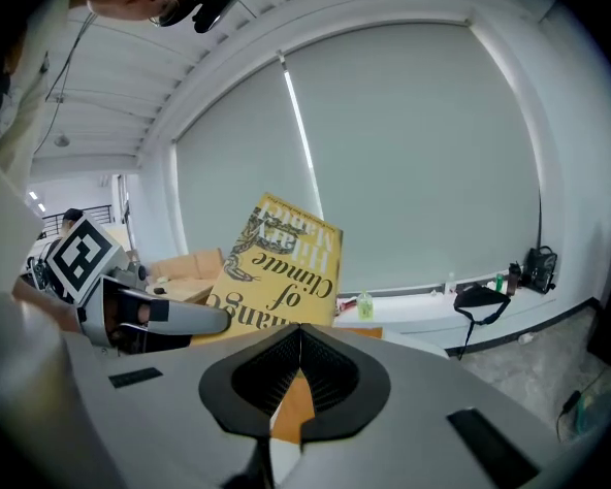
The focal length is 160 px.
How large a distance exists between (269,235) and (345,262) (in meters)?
0.946

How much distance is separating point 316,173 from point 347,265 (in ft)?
2.240

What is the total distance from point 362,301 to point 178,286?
5.240 feet

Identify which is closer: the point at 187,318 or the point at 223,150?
the point at 187,318

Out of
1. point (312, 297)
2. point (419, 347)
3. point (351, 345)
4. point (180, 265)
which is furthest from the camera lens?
point (180, 265)

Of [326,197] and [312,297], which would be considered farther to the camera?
[326,197]

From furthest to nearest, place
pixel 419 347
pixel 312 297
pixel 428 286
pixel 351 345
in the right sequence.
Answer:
pixel 428 286
pixel 419 347
pixel 312 297
pixel 351 345

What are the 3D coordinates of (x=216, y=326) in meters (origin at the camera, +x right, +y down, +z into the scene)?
(-0.086, 0.080, 0.128)

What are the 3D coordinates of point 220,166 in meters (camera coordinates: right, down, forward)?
(-0.792, -0.729, 1.251)

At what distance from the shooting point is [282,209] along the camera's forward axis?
0.807 feet

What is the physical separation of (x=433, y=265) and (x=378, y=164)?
2.500ft

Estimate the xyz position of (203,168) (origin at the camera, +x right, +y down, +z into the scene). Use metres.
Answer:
(-1.028, -0.772, 1.315)

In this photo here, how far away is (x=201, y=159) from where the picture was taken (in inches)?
51.23

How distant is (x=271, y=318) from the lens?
0.162 m

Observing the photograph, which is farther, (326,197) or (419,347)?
(326,197)

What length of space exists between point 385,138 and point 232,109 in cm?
134.6

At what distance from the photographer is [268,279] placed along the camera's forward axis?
18.3 cm

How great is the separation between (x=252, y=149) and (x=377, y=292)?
1.505 meters

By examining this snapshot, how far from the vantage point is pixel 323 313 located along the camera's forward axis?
186mm

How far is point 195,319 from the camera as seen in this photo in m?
0.116

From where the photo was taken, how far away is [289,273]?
0.644 ft

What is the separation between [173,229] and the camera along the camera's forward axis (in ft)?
4.940

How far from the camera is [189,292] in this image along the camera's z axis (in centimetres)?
102.0
